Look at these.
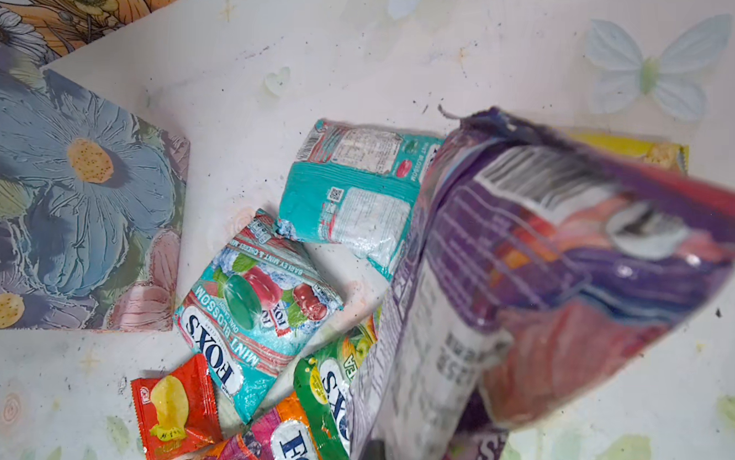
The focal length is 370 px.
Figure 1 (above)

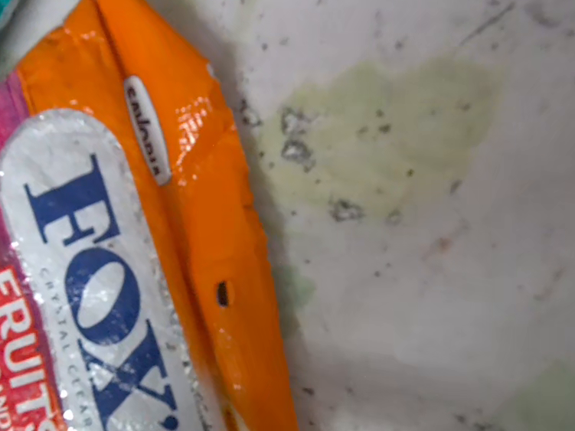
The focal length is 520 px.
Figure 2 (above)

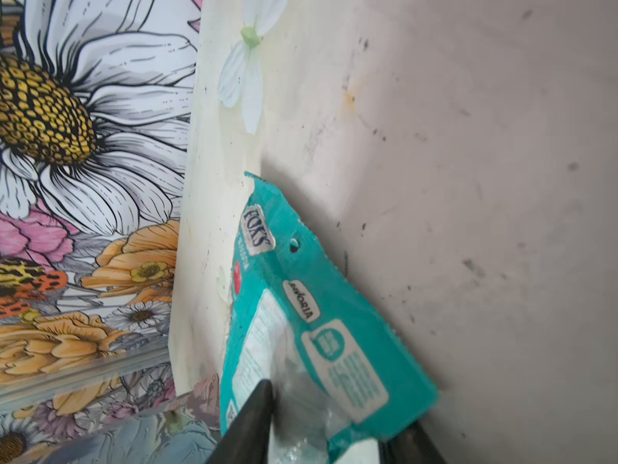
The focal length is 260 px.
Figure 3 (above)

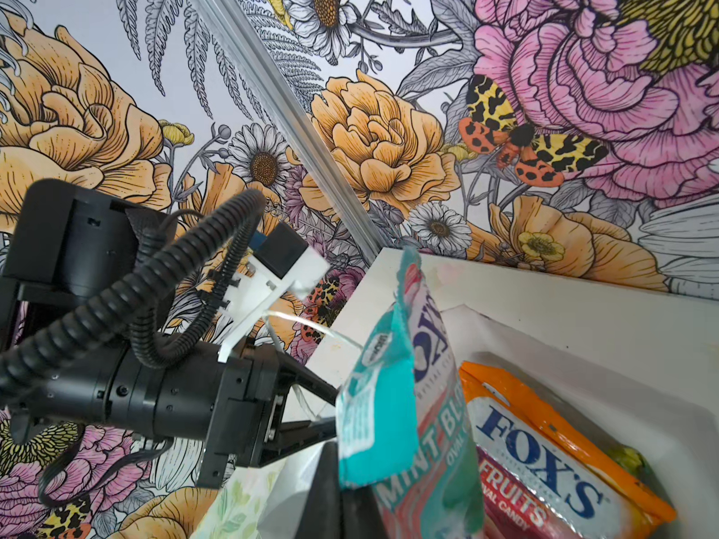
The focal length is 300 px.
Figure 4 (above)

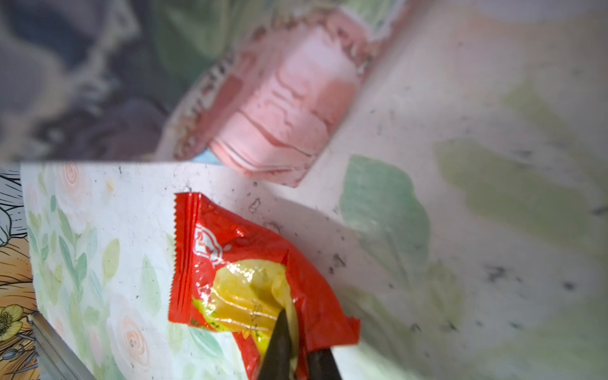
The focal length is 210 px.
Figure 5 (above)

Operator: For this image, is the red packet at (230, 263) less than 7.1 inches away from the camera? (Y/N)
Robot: Y.
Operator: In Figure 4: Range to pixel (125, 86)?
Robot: 14.9 inches.
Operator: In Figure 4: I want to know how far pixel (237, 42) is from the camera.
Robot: 17.6 inches.
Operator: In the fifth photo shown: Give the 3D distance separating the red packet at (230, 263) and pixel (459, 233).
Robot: 3.4 inches.
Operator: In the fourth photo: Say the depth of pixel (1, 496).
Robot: 13.8 inches.
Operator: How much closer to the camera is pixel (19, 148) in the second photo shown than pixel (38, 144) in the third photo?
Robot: 6.4 inches.
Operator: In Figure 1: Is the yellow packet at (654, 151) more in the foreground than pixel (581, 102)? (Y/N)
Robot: Y.
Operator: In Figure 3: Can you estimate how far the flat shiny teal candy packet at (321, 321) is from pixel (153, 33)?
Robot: 11.4 inches.
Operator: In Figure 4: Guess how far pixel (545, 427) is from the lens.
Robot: 8.7 inches.
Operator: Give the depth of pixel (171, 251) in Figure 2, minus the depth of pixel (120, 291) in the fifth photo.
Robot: -3.3 inches.
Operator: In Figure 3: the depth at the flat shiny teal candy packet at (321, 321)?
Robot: 3.2 inches.
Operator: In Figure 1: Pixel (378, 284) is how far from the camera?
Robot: 13.2 inches.
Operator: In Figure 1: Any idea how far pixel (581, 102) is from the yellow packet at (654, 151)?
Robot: 2.9 inches.
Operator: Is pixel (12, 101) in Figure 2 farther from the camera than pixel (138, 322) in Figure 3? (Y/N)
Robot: N.
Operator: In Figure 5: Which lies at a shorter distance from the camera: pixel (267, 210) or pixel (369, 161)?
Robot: Pixel (369, 161).
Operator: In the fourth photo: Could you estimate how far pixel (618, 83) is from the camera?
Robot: 10.8 inches.
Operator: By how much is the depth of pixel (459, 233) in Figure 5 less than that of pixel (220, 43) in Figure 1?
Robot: 16.0 inches.
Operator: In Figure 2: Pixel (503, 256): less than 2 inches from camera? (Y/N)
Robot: N.
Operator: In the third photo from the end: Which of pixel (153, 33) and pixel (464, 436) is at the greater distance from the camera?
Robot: Pixel (153, 33).
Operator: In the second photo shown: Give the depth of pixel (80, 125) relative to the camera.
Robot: 4.2 inches.
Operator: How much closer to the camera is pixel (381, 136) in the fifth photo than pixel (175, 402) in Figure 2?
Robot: 1.0 inches.
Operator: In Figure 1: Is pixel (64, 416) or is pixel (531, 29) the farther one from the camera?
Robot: Pixel (64, 416).
